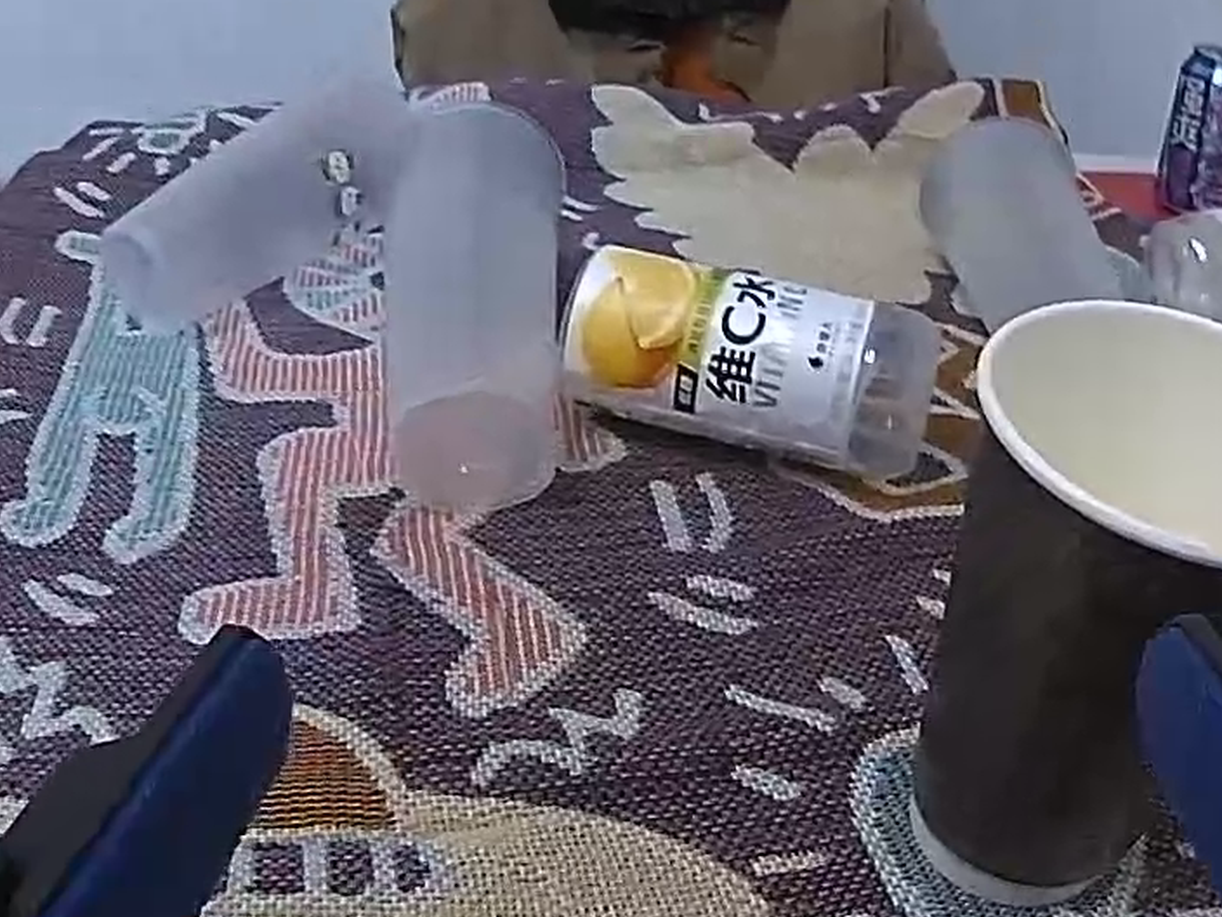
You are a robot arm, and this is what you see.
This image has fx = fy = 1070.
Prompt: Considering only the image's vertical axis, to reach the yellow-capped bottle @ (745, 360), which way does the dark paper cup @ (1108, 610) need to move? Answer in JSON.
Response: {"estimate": "up"}

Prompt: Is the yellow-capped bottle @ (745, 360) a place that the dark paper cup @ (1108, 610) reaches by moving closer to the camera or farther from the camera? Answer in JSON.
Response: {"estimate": "farther"}

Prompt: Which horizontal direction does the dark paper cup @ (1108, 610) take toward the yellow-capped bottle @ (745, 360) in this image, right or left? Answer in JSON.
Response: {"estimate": "left"}

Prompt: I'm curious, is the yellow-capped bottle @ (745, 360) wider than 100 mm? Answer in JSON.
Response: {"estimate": false}

